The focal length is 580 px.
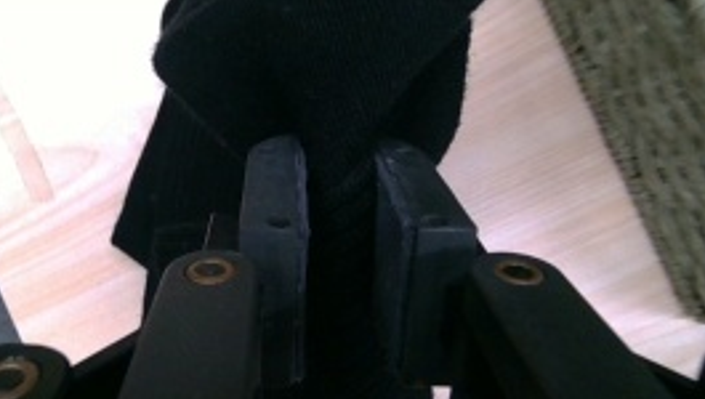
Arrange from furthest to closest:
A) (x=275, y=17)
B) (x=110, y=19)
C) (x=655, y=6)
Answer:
(x=110, y=19)
(x=655, y=6)
(x=275, y=17)

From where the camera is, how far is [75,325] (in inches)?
8.69

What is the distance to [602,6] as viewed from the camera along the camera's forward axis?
199 millimetres

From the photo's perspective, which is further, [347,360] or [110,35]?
[110,35]

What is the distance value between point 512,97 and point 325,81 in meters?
0.154

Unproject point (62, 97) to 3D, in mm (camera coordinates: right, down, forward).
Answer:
(-116, -41, 219)

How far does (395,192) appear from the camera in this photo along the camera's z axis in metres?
0.089

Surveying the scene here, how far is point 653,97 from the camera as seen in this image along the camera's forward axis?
0.195 m

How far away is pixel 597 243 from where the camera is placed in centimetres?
23.4

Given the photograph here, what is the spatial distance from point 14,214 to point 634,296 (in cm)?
24.6

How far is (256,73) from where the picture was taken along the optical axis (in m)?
0.095

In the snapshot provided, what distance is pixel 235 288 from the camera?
0.070 meters

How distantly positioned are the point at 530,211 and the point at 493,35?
0.229ft

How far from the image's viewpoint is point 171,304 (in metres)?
0.066

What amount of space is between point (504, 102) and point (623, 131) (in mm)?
43

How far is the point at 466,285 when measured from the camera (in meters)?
0.079

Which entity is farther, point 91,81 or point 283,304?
point 91,81

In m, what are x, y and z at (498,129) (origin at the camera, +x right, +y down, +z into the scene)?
(0.056, -0.028, 0.230)

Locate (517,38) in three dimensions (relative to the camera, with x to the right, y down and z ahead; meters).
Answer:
(0.063, -0.063, 0.230)

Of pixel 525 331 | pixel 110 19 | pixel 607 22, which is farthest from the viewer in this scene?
pixel 110 19

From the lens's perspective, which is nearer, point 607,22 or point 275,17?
point 275,17

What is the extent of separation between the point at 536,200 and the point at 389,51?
15.4 cm

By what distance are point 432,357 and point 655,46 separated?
0.474ft
